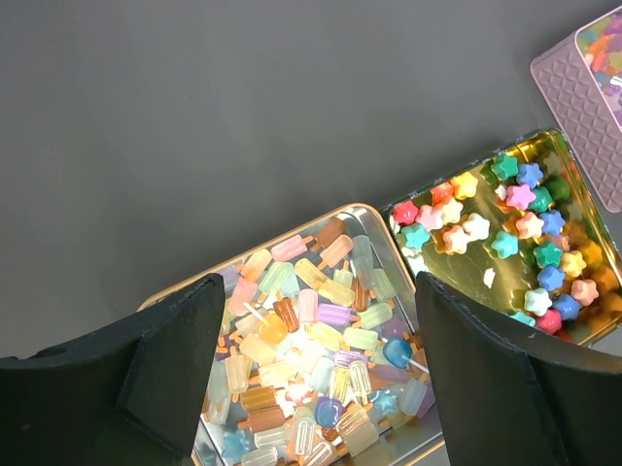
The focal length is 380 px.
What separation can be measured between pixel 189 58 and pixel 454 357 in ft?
0.99

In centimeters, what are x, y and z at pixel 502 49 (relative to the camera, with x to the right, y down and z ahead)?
(17.8, -17.6, 35.7)

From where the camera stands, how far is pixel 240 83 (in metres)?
0.31

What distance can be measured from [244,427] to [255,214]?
0.546 ft

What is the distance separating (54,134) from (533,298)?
414 mm

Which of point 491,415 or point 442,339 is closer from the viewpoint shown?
point 491,415

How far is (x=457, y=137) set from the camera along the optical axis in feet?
1.12

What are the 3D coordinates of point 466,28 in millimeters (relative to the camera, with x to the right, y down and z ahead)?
(141, -192, 352)

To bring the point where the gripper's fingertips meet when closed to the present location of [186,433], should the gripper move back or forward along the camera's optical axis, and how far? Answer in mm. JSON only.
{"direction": "back", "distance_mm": 42}

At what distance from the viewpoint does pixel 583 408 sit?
0.174 feet

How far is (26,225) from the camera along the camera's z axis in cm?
27.6

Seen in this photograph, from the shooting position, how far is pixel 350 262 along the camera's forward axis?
31.6 cm

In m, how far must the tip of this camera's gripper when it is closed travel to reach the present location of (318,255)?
0.16

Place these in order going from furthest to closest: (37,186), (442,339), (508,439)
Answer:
(37,186)
(442,339)
(508,439)

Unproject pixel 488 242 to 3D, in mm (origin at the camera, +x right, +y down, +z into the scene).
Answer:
(154, 8, 339)

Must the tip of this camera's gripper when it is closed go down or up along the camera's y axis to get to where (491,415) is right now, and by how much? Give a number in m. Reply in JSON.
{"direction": "down", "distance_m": 0.020}

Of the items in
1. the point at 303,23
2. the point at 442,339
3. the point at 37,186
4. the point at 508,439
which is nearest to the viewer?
the point at 508,439

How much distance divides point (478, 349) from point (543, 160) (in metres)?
0.32

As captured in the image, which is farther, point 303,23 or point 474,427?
point 303,23

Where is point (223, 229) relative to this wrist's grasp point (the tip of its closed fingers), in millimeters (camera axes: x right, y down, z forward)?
(-75, -22, 152)

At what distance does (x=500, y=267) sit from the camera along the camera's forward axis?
1.113 ft

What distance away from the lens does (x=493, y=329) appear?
8.8 cm

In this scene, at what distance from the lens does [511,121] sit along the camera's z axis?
0.35m

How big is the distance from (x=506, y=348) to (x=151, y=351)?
0.08 m

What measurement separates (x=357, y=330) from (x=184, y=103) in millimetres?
231

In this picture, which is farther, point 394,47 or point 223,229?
point 394,47

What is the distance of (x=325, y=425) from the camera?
300 mm
